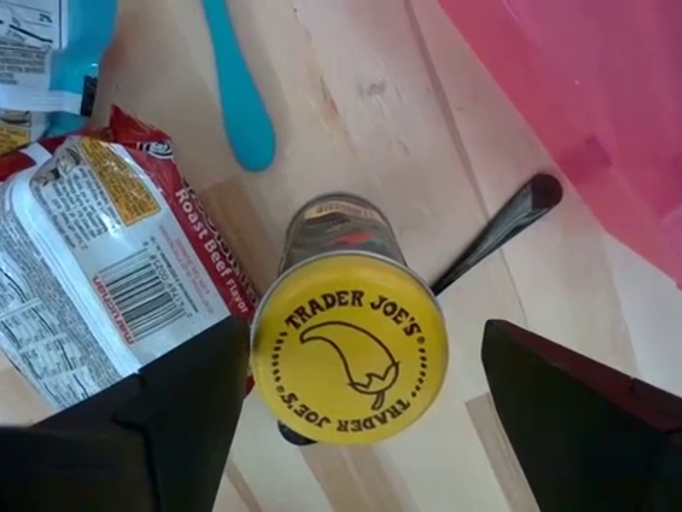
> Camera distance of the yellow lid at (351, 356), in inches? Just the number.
4.3
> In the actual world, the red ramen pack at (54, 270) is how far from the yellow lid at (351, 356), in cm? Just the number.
12.2
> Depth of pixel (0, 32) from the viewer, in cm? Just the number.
13.7
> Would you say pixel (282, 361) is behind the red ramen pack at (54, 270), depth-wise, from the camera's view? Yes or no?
No.
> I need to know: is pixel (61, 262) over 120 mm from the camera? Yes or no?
Yes.
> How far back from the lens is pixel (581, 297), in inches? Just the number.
8.9
